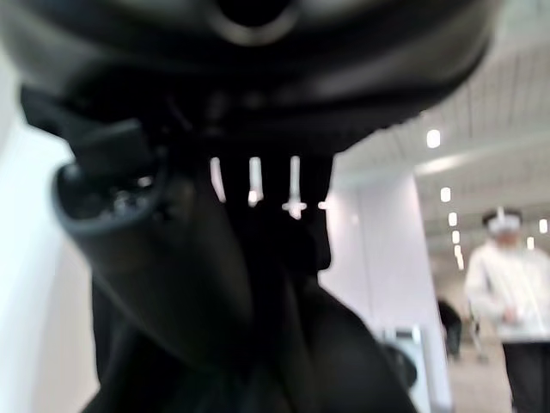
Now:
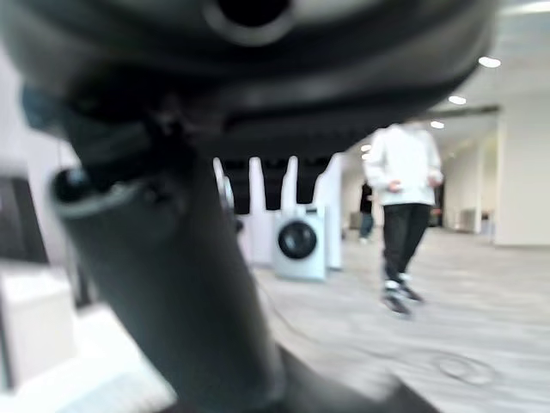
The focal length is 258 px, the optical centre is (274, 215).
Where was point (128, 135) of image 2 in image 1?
on the gripper
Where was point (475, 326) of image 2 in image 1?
out of view
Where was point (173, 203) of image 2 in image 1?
on the gripper
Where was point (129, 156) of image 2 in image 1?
on the gripper
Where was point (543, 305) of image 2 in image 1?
out of view
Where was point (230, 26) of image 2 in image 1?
on the gripper
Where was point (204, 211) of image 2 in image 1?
on the gripper
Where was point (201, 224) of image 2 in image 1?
on the gripper
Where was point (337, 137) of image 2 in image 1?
on the gripper
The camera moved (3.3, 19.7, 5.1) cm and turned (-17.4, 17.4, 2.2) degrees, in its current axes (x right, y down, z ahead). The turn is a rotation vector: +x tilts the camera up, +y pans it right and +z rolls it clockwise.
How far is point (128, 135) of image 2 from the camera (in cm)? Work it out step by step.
In image 1: it moves with the camera, so can't triangulate
Depth ≈ 6.1 cm
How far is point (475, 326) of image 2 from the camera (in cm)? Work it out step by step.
In image 1: out of view, so can't triangulate
Depth ≈ 140.3 cm
